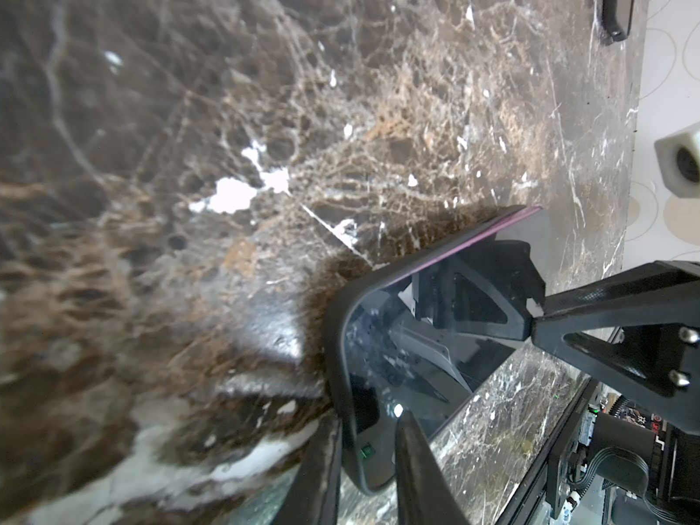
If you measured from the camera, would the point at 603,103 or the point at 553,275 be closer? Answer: point at 553,275
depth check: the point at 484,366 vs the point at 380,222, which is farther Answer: point at 484,366
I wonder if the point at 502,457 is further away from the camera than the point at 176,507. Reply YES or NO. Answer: YES
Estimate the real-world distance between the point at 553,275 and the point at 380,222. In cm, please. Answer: 20.5
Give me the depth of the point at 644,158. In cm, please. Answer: 46.6
